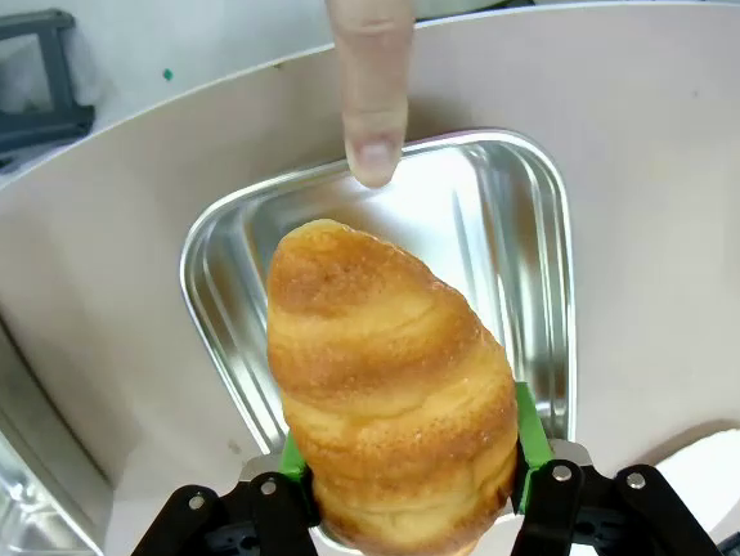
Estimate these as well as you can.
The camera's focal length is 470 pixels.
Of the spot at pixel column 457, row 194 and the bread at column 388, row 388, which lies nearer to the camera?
The bread at column 388, row 388.
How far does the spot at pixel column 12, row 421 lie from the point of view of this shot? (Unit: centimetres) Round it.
Roughly 17 cm.
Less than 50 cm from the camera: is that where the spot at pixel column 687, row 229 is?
Yes.
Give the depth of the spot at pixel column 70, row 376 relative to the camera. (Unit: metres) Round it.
Roughly 0.21 m.
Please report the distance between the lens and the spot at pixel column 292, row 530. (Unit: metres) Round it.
Roughly 0.08 m.
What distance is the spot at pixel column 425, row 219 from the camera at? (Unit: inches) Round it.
Roughly 8 in.
